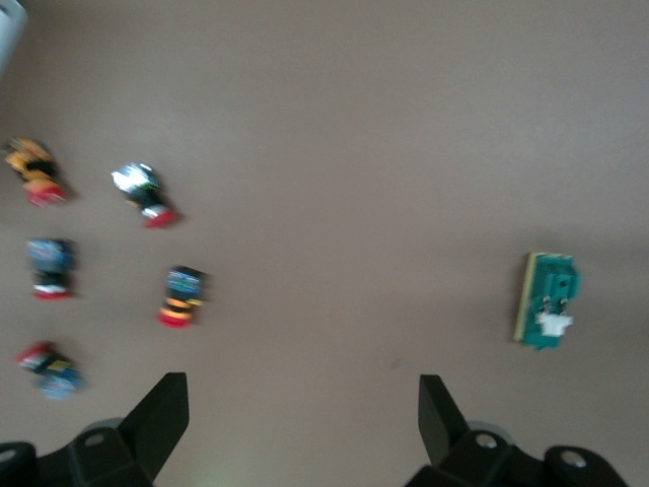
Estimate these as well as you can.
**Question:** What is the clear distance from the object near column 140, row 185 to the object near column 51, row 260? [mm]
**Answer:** About 109 millimetres

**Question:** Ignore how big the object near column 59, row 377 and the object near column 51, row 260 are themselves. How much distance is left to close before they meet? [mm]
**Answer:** About 72 millimetres

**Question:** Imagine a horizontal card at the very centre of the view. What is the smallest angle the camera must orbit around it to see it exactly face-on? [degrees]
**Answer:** About 8°

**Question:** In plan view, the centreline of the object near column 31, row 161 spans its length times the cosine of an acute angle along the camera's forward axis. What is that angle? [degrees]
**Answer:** About 28°

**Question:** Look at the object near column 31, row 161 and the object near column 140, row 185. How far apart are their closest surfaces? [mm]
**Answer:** About 74 millimetres

